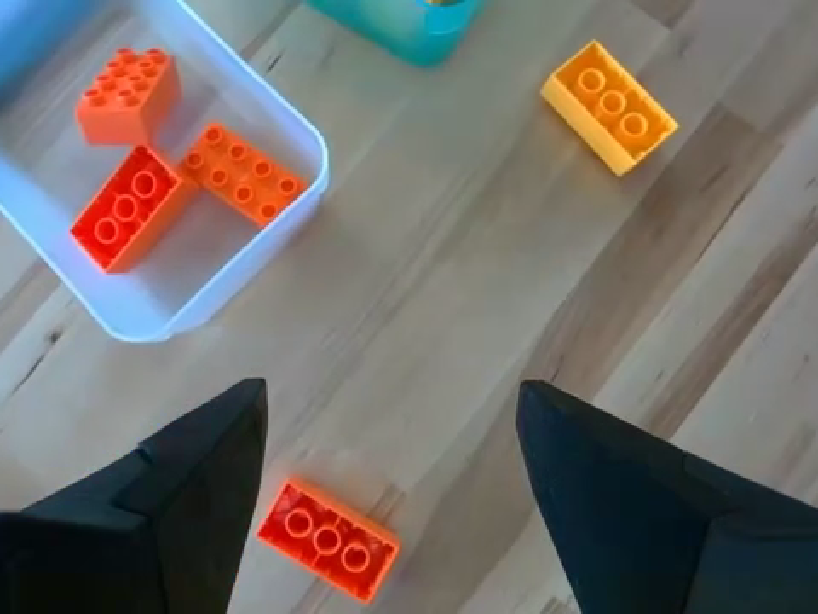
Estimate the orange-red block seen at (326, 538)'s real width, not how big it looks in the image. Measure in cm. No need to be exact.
4 cm
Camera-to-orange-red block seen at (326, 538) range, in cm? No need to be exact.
27 cm
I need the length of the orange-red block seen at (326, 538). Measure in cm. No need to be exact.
7 cm
